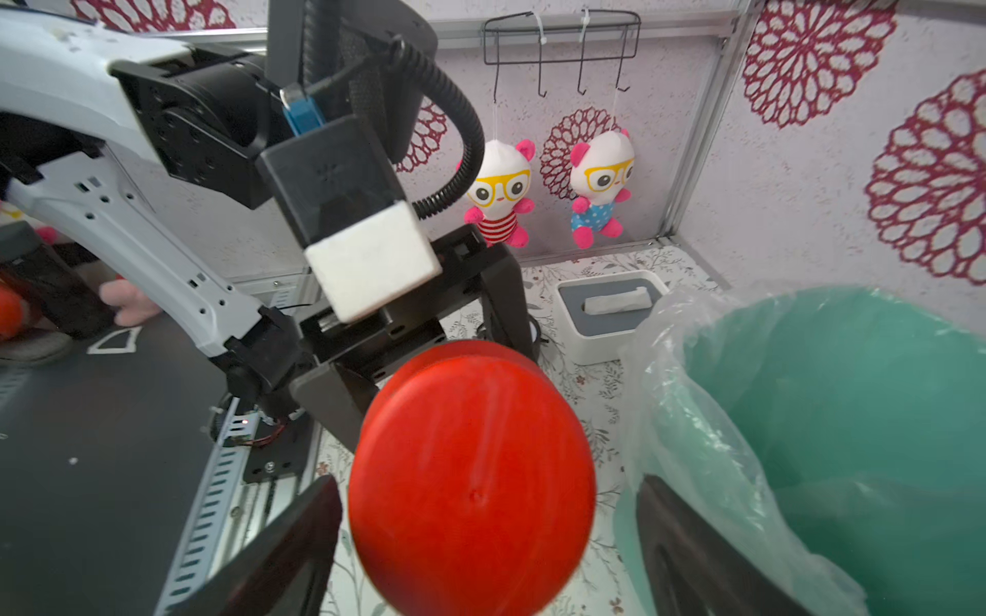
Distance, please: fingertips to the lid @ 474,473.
The lid @ 474,473 is 22 mm away.
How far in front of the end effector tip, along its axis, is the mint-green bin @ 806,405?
Estimated 176 mm.
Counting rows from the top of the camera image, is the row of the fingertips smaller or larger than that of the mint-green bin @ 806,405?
The row number is larger for the fingertips.
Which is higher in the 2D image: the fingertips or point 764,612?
The fingertips are higher in the 2D image.
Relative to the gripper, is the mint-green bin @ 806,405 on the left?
no
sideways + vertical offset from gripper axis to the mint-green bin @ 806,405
Go 282 mm right and 127 mm down.
